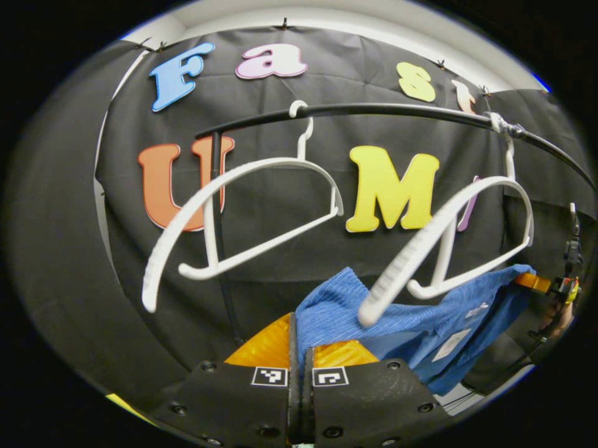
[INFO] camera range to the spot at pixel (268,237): 50.8 centimetres
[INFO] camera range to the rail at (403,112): 15.1 centimetres
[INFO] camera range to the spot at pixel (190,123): 41.6 centimetres
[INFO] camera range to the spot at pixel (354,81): 44.5 centimetres
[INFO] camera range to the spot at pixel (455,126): 48.5 centimetres
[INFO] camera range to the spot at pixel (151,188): 43.5 centimetres
